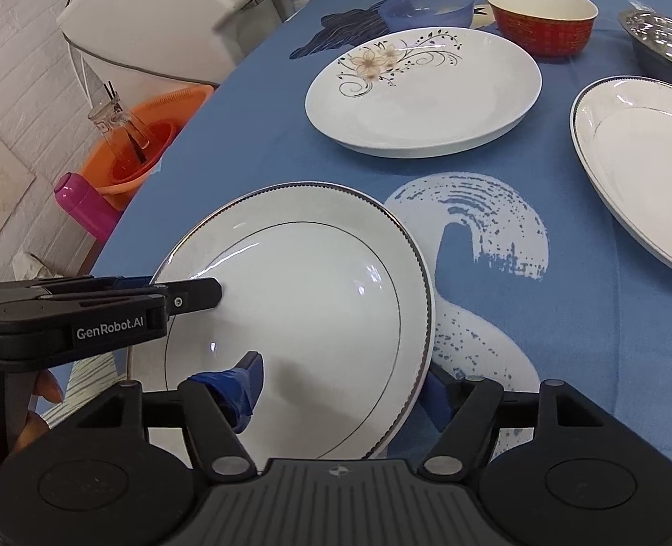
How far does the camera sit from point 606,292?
0.147 metres

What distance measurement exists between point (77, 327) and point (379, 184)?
0.192 metres

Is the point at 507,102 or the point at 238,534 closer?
the point at 238,534

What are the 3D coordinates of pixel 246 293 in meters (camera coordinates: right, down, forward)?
(-0.047, 0.011, 0.186)

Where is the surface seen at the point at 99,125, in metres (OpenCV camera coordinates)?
(-0.456, -0.284, 0.549)

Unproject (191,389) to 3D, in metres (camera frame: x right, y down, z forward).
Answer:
(-0.038, 0.030, 0.086)

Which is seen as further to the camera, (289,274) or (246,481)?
(289,274)

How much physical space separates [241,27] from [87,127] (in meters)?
0.507

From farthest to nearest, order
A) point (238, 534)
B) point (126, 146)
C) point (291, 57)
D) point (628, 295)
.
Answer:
point (126, 146) → point (291, 57) → point (628, 295) → point (238, 534)

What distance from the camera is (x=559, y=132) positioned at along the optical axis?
20.5cm

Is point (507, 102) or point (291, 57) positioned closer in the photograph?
point (507, 102)

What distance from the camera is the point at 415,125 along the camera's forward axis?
0.805 ft

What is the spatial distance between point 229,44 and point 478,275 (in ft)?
2.041

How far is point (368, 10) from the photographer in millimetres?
423

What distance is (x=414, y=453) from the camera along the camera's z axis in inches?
5.29

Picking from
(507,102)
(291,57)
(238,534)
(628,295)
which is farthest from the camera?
(291,57)

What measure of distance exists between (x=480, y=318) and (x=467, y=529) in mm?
136

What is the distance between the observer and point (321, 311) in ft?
0.556

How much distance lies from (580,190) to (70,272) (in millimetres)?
1009

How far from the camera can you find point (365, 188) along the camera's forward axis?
0.234 meters

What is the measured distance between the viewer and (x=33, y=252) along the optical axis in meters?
0.649

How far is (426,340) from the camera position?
4.87 inches

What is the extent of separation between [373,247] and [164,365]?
0.117 m
